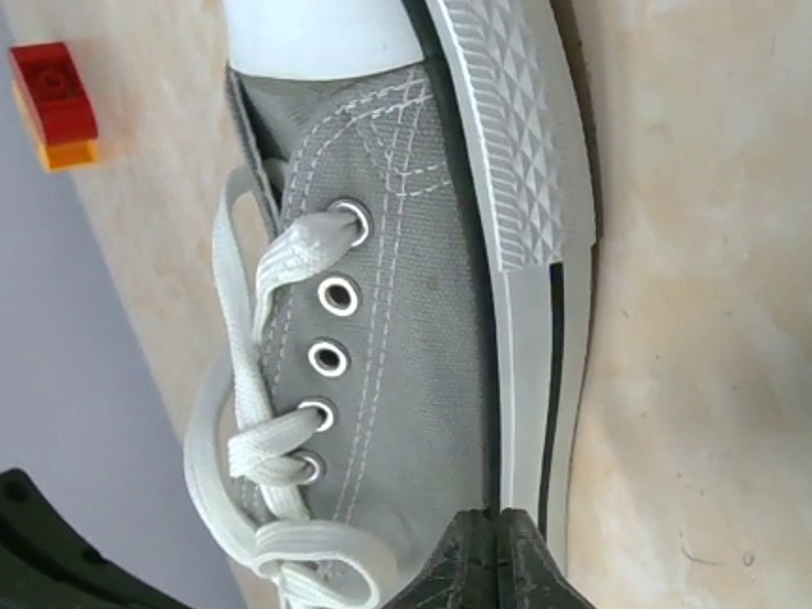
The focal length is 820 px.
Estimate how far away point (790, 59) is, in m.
0.12
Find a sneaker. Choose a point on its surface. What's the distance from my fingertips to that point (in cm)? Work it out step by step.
Where the fingertips would meet: at (495, 527), depth ≈ 14.9 cm
Sneaker: at (408, 301), depth ≈ 16.2 cm
Forward = object depth - fingertip depth = 16.2 - 14.9 = 1.3 cm
Right of the fingertips ≈ -1.8 cm
Down from the fingertips ≈ -4.3 cm
Distance = √(forward² + right² + down²) = √(1.3² + (-1.8)² + (-4.3)²) = 4.8 cm
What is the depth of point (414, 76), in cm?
14.2
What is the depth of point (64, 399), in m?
0.70
